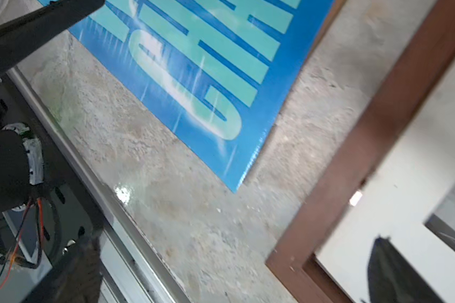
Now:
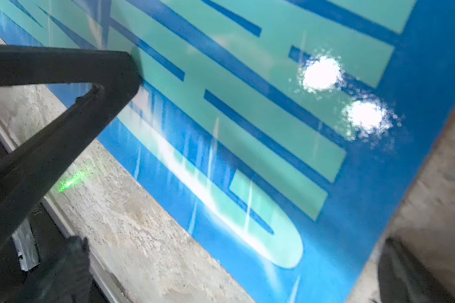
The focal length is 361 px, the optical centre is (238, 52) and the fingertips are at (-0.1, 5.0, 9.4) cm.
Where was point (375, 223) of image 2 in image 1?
[278, 101]
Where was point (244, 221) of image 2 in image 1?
[210, 116]
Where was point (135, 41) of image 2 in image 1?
[160, 13]
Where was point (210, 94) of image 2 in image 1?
[202, 42]
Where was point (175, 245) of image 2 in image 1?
[163, 147]
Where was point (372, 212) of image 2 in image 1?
[277, 95]
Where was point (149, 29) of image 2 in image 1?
[171, 6]
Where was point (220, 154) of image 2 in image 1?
[202, 77]
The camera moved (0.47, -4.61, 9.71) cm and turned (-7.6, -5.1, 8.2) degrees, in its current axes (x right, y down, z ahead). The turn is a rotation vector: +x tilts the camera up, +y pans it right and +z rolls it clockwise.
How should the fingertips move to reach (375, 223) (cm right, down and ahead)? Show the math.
In image 1: (278, 101)
Lens distortion: small
With the camera's turn undone = (278, 101) rotated by (7.6, 5.1, -8.2) degrees = (314, 45)
Parallax in y = 45 - 223 = -178 px
Pixels from centre = 45 - 52 = -7 px
Depth = (focal length * move down - pixels from centre * move ahead) / parallax = (361 * (-4.61) - (-7) * 9.71) / (-178) = (-1664.21 - (-67.97)) / (-178) = -1596.24 / (-178) = 9.0 cm
Right of the camera ~ 3.4 cm
Down from the camera ~ 3.9 cm
Offset = (right, down, depth) - fingertips = (3.4, 3.9, 9.0) - (-0.1, 5.0, 9.4) = (3.5, -1.1, -0.4) cm
Between the fingers? maybe
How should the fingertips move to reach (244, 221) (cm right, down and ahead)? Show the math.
In image 1: (210, 116)
Lens distortion: small
With the camera's turn undone = (210, 116) rotated by (7.6, 5.1, -8.2) degrees = (248, 69)
Parallax in y = 69 - 221 = -152 px
Pixels from centre = 69 - 52 = 17 px
Depth = (focal length * move down - pixels from centre * move ahead) / parallax = (361 * (-4.61) - 17 * 9.71) / (-152) = (-1664.21 - 165.07) / (-152) = -1829.28 / (-152) = 12.0 cm
Right of the camera ~ 0.2 cm
Down from the camera ~ 5.2 cm
Offset = (right, down, depth) - fingertips = (0.2, 5.2, 12.0) - (-0.1, 5.0, 9.4) = (0.3, 0.2, 2.6) cm
Between the fingers? no
